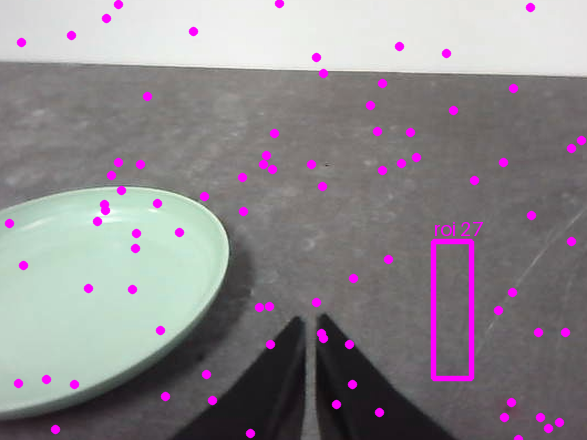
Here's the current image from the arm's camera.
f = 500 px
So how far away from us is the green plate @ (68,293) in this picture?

around 0.32m

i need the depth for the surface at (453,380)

around 0.26m

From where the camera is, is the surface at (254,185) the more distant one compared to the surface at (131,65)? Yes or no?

no

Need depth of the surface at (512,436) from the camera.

around 0.23m

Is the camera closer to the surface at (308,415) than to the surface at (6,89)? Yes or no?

yes

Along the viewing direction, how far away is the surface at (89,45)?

around 0.77m

